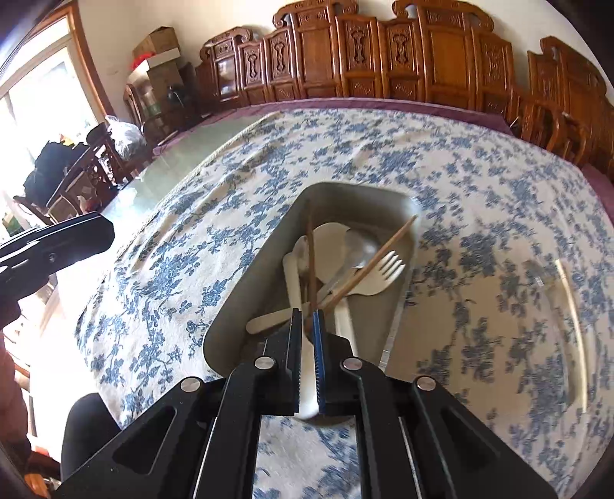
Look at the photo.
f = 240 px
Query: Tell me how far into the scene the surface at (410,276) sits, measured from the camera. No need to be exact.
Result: approx. 0.20 m
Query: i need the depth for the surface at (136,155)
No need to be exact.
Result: approx. 1.27 m
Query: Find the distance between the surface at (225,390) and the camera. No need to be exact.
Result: approx. 0.06 m
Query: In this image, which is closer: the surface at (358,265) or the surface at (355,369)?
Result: the surface at (355,369)
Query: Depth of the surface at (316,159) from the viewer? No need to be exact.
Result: approx. 0.38 m
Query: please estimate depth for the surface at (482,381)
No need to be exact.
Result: approx. 0.13 m
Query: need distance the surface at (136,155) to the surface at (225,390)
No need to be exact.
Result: approx. 1.88 m
